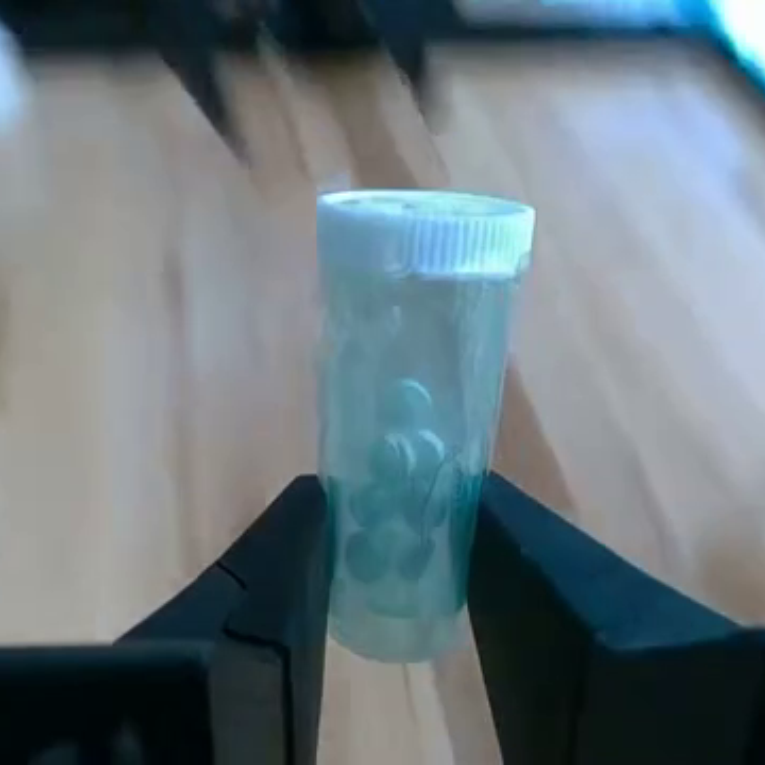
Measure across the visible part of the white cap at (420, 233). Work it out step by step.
True size ≈ 2.6 cm
Edges: (318, 228), (532, 239)
Size in pixels = √((532 − 318)² + (239 − 228)²) = 214 px
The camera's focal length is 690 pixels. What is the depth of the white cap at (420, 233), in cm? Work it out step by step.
Depth = focal length × true size ÷ size in pixels = 690 × 2.6 ÷ 214 = 8.4 cm
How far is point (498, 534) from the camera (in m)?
0.08
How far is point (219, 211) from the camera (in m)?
0.44
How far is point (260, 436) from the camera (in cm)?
33.1
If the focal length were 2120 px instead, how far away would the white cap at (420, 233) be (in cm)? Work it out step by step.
Depth = focal length × true size ÷ size in pixels = 2120 × 2.6 ÷ 214 = 25.8 cm
